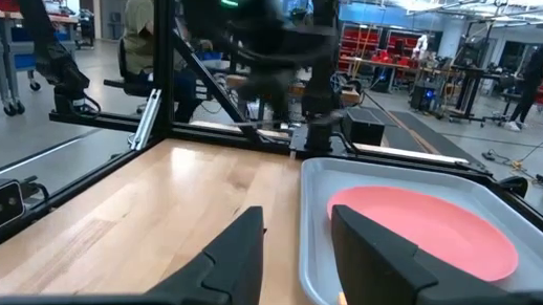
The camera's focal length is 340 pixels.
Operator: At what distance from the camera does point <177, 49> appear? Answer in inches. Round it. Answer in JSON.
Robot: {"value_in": 29}
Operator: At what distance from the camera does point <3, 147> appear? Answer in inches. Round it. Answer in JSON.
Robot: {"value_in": 98}
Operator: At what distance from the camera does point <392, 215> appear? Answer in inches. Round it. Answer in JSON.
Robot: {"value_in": 21}
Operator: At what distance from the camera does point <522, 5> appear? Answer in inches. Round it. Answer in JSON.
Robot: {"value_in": 183}
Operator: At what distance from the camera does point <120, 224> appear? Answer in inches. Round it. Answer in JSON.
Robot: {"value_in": 17}
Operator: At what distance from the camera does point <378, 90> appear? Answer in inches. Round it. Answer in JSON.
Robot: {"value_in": 202}
